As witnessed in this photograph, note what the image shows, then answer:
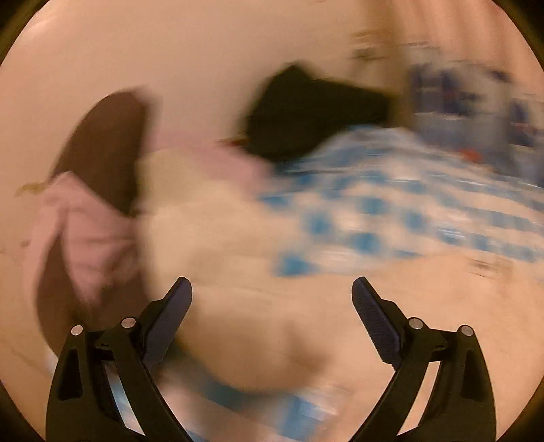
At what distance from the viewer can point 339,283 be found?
0.308 meters

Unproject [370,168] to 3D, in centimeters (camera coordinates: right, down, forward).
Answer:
(27.6, -14.8, 52.2)

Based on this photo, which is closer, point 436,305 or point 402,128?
point 436,305

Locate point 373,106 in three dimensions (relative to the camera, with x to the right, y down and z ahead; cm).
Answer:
(34.8, -38.9, 56.8)

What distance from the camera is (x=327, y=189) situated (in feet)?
1.635

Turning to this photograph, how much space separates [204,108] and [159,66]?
6.77 inches

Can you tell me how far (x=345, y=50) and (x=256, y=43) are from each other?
1.599 ft

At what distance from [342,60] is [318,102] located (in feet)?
1.514

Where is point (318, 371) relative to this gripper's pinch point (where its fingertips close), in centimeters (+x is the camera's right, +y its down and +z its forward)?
(6.0, 15.5, 8.0)

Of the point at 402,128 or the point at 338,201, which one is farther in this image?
the point at 402,128

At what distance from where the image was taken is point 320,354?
0.746 feet

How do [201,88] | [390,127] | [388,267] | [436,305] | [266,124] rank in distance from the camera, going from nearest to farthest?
[436,305] → [388,267] → [201,88] → [266,124] → [390,127]

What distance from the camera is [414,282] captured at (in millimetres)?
282

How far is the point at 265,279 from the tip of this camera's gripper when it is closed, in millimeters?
180

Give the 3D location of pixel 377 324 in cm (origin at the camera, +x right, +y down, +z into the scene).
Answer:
(4.9, 4.8, 8.0)

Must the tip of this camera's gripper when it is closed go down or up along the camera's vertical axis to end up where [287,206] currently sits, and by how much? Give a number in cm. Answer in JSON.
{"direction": "up", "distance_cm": 6.4}

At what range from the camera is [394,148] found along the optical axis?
1.694 ft

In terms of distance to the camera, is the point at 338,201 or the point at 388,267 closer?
the point at 388,267

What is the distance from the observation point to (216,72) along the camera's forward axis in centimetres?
45.3

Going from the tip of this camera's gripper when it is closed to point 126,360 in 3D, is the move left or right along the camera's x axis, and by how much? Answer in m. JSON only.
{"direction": "left", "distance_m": 0.047}

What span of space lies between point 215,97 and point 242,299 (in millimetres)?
503

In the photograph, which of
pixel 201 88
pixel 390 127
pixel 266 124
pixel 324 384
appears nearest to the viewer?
pixel 324 384

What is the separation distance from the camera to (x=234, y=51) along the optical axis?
0.465 m

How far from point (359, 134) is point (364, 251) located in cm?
36.2

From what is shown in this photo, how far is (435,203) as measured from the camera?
1.394 ft

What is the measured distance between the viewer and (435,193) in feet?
1.435

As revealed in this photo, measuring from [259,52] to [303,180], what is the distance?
1.509ft
